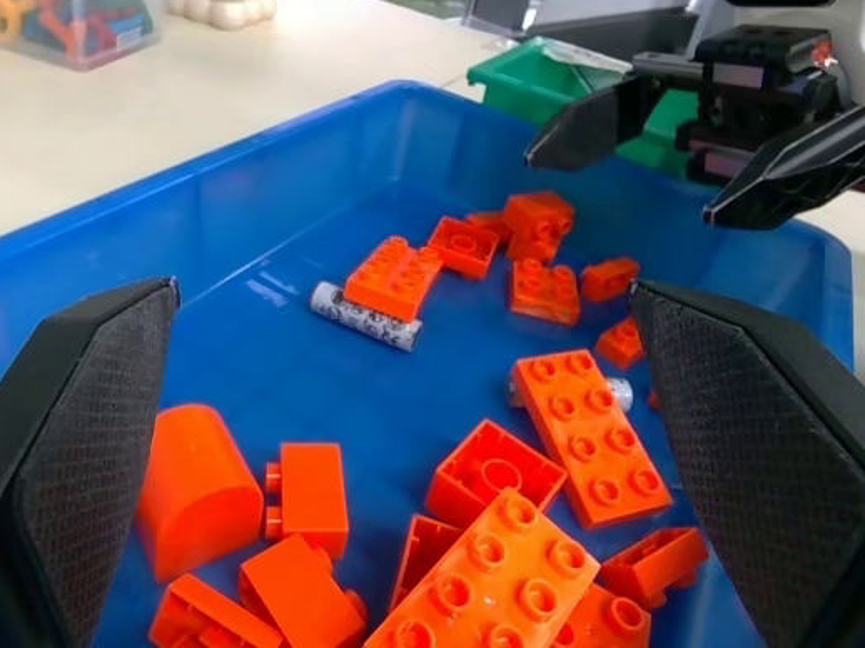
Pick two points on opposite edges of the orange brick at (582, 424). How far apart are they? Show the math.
True span ≈ 6.0 cm
Opposite edges: (548, 355), (630, 518)
Apparent span = √((630 - 548)² + (518 - 355)²) = 182 px
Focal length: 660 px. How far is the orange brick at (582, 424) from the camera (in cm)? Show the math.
Depth = focal length · true span / apparent span = 660 · 6.0 / 182 = 21.8 cm
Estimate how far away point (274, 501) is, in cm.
19.8
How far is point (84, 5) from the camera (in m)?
0.463
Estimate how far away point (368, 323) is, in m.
0.269
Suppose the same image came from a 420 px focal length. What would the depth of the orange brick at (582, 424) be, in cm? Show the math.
Depth = focal length · true span / apparent span = 420 · 6.0 / 182 = 13.8 cm
